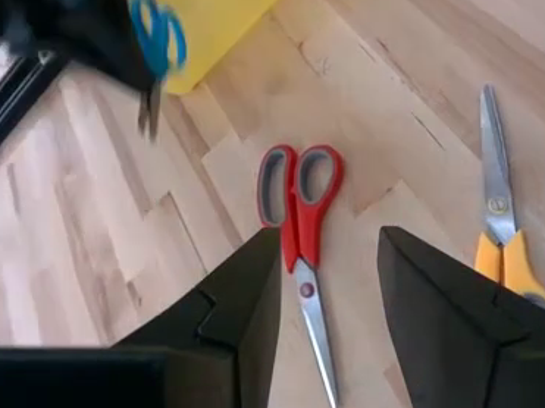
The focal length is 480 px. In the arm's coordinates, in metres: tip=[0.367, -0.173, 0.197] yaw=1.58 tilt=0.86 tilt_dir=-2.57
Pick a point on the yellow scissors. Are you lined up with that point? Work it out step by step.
Yellow scissors: at (501, 261)
Spot straight below the gripper: (496, 297)
Error right in the picture ≈ 0.006 m
Error up in the picture ≈ 0.020 m
Picture right, in the arm's axes = (cos(yaw), sin(yaw)) = (cos(1.58), sin(1.58)) = (-0.009, 1.000)
Picture up, in the arm's axes = (-sin(yaw), cos(yaw)) = (-1.000, -0.009)
Move = error right × picture right + error up × picture up = 0.006 × (-0.009, 1.000) + 0.020 × (-1.000, -0.009) = (-0.020, 0.006) m
New position = tip + move = (0.367, -0.173) + (-0.020, 0.006) = (0.347, -0.167) m
Distance to move = √((-0.020)² + 0.006²) = 0.021 m
Lined up (within 0.02 m)? 0.021 ≥ 0.02, so no
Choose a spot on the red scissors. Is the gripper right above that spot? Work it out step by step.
Red scissors: at (296, 213)
Spot straight below the gripper: (496, 297)
Error right in the picture ≈ -0.133 m
Error up in the picture ≈ 0.067 m
Picture right, in the arm's axes = (cos(yaw), sin(yaw)) = (cos(1.58), sin(1.58)) = (-0.009, 1.000)
Picture up, in the arm's axes = (-sin(yaw), cos(yaw)) = (-1.000, -0.009)
Move = error right × picture right + error up × picture up = -0.133 × (-0.009, 1.000) + 0.067 × (-1.000, -0.009) = (-0.066, -0.134) m
New position = tip + move = (0.367, -0.173) + (-0.066, -0.134) = (0.301, -0.307) m
Distance to move = √((-0.066)² + (-0.134)²) = 0.149 m
Lined up (within 0.02 m)? 0.149 ≥ 0.02, so no
